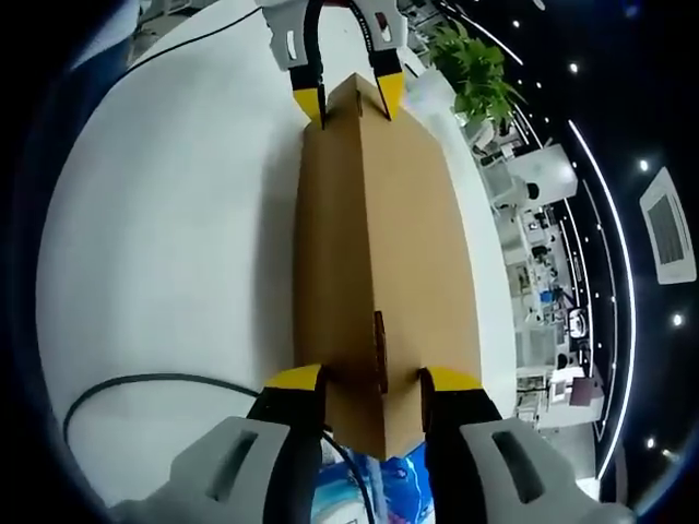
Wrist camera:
depth of the spot at pixel (222, 121) relative to the spot at pixel (192, 338), how much more
3.9 centimeters
How far off is the spot at pixel (516, 429) from whoever took this picture?
4.8 centimeters
Can you tell how far the spot at pixel (436, 206) is from the camera?
17.8 centimeters
From the camera, how far is the spot at pixel (450, 193)?
21.6 centimeters
camera to the spot at pixel (293, 165) distance pls
20.4 centimeters
Work out how far the spot at pixel (295, 141) is from the camera's viewpoint.
21.3 centimeters
